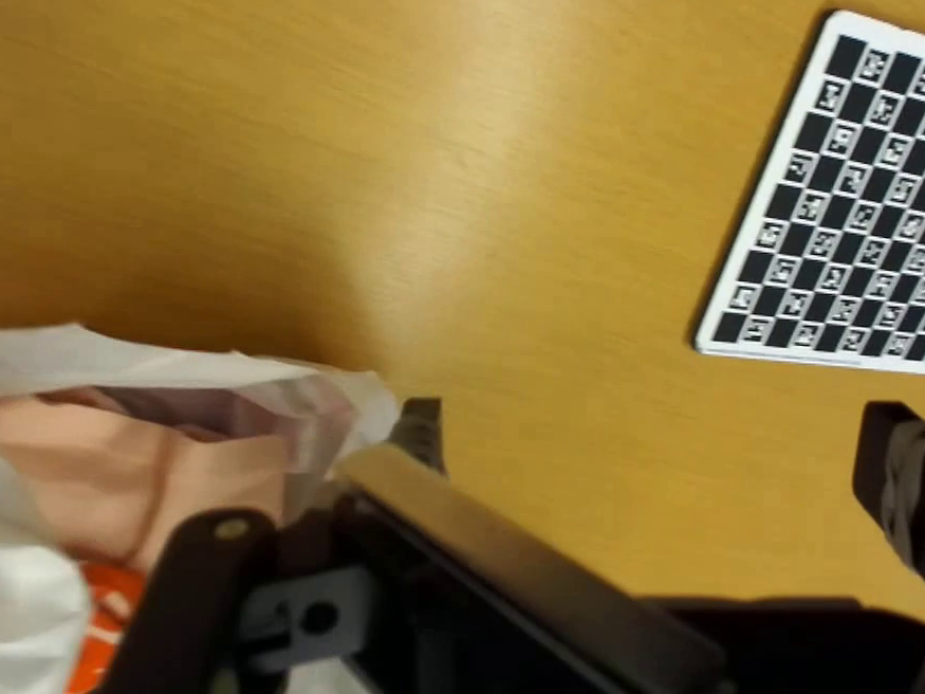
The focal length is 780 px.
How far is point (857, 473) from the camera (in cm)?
16.9
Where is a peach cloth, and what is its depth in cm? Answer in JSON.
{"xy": [124, 475], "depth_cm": 34.2}
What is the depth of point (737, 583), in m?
0.596
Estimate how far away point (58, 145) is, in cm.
31.9
